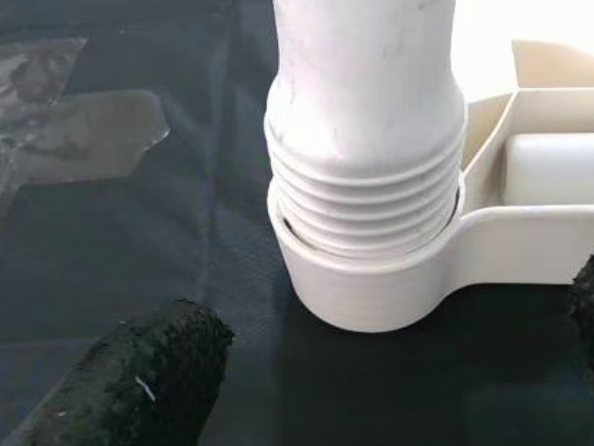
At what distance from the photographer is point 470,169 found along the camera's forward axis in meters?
0.17

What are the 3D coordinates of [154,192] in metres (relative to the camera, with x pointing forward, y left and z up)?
(0.229, 0.052, 0.011)

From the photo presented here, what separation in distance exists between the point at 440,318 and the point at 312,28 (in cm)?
10.0

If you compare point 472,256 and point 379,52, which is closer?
point 379,52

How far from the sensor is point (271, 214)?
0.17 meters

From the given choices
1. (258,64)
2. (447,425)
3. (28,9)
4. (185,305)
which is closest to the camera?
(185,305)

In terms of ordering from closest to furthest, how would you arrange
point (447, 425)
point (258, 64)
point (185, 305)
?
point (185, 305)
point (447, 425)
point (258, 64)

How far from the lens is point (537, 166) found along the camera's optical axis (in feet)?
0.58

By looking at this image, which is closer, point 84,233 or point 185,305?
point 185,305

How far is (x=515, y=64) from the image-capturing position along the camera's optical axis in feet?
0.67

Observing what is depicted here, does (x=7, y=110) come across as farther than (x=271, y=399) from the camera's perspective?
Yes

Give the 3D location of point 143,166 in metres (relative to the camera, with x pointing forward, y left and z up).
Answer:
(0.239, 0.058, 0.021)

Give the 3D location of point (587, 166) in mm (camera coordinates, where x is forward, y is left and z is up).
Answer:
(173, -90, 18)

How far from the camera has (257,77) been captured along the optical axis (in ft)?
0.87

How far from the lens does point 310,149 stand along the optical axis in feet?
0.43

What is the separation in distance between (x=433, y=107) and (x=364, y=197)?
0.083 ft

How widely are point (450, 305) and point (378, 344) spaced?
0.03 metres

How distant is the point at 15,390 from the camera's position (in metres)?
0.18

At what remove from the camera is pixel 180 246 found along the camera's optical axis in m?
0.21

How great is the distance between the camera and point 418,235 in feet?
0.48

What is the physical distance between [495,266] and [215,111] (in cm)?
13.8

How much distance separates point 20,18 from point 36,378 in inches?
8.57
